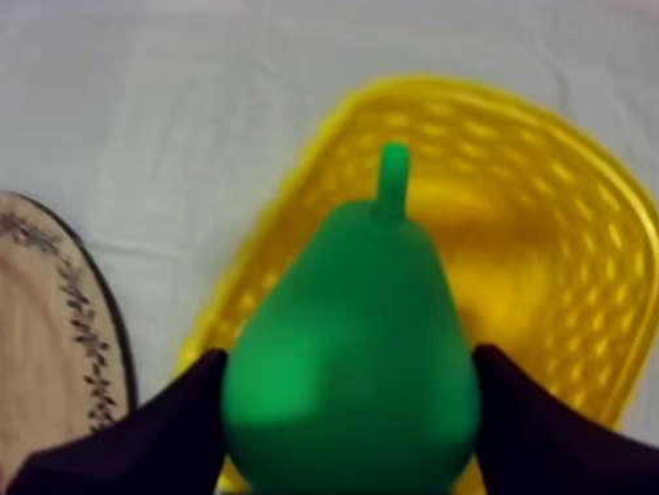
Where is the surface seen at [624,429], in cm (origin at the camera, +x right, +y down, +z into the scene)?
(19.0, 12.0, 27.8)

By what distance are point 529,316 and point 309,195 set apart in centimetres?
15.8

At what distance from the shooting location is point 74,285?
30.3cm

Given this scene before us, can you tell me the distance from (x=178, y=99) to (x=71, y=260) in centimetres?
13.2

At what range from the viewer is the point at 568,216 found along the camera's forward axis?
0.855 feet

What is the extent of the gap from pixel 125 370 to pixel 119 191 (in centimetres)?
12.0

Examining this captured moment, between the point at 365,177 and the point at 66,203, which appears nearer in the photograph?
the point at 365,177

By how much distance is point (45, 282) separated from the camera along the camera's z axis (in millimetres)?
308

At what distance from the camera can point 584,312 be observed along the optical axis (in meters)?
0.256

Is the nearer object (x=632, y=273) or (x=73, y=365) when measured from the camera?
(x=632, y=273)

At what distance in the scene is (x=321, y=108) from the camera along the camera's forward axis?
13.02 inches

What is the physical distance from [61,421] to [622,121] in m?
0.443

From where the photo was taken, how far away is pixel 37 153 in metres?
0.339

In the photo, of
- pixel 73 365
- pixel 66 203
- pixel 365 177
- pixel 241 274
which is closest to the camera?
pixel 241 274

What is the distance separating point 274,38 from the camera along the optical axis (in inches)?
13.53

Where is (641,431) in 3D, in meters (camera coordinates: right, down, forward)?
(0.204, 0.123, 0.277)

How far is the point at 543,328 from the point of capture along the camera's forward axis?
0.929 feet

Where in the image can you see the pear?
[349,357]
